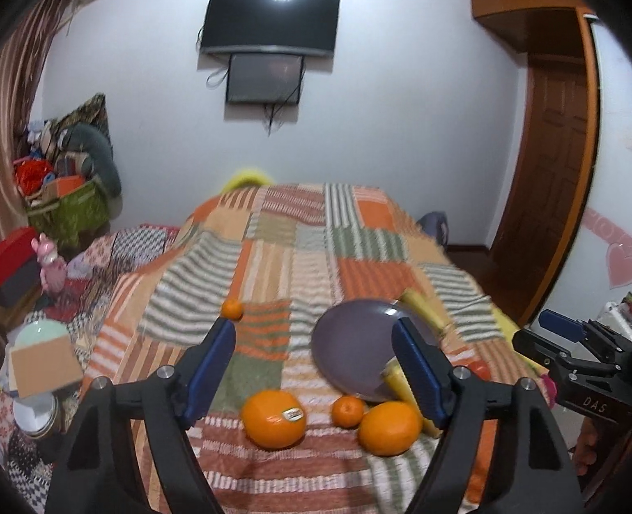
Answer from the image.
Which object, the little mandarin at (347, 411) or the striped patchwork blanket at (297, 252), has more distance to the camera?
the striped patchwork blanket

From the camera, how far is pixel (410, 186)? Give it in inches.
64 inches

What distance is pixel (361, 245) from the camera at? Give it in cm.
63 centimetres

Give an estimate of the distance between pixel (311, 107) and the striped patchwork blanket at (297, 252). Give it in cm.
108 centimetres

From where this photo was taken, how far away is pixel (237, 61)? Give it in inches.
38 inches

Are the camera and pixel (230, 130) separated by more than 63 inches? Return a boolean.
false

